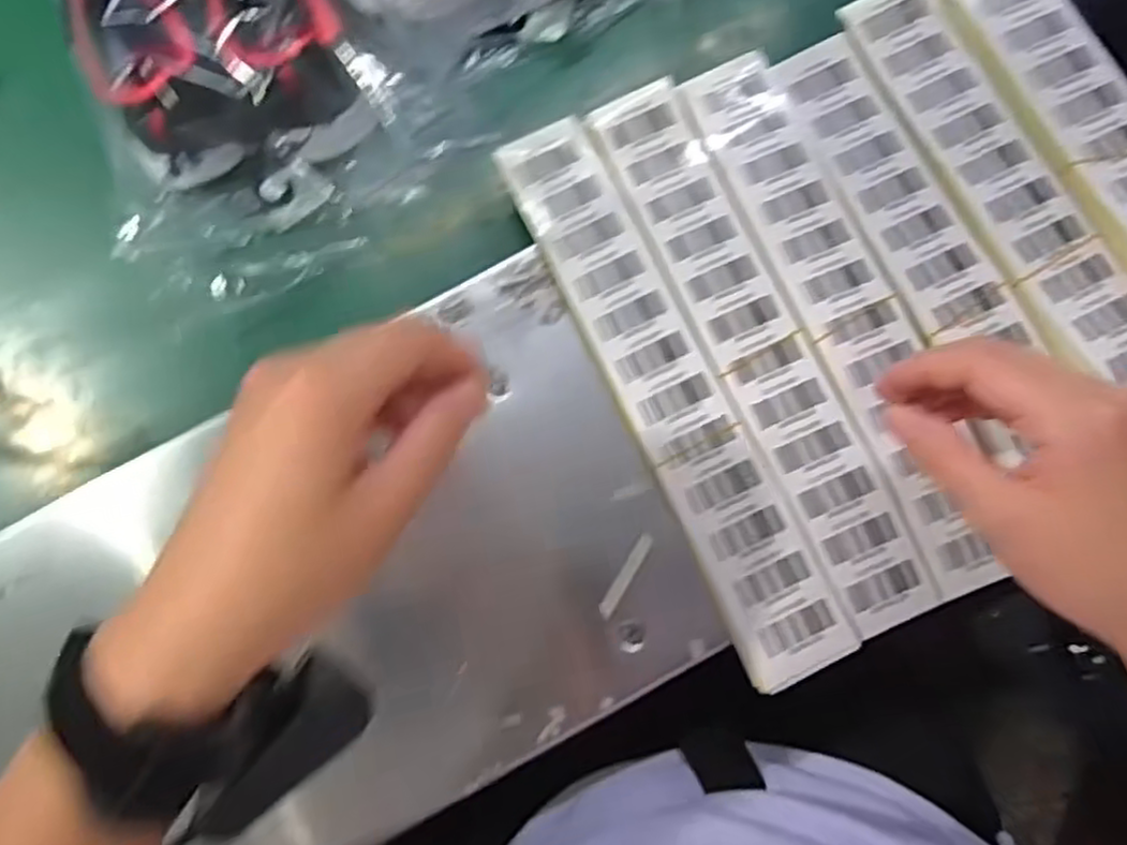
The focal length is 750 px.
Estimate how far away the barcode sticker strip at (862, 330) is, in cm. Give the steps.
Edge pixels: (720, 69), (994, 583)
True size ≈ 32.1 cm
Size in the image = √((994 − 720)² + (583 − 69)²) = 582 px
Distance from the camera = focal length × true size ÷ size in the image = 750 × 32.1 ÷ 582 = 41.4 cm
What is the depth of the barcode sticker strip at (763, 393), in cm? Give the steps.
Edge pixels: (622, 97), (904, 623)
True size ≈ 32.7 cm
Size in the image = √((904 − 622)² + (623 − 97)²) = 597 px
Distance from the camera = focal length × true size ÷ size in the image = 750 × 32.7 ÷ 597 = 41.1 cm
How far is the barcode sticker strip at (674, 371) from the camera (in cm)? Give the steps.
Edge pixels: (531, 134), (812, 674)
True size ≈ 32.1 cm
Size in the image = √((812 − 531)² + (674 − 134)²) = 609 px
Distance from the camera = focal length × true size ÷ size in the image = 750 × 32.1 ÷ 609 = 39.5 cm
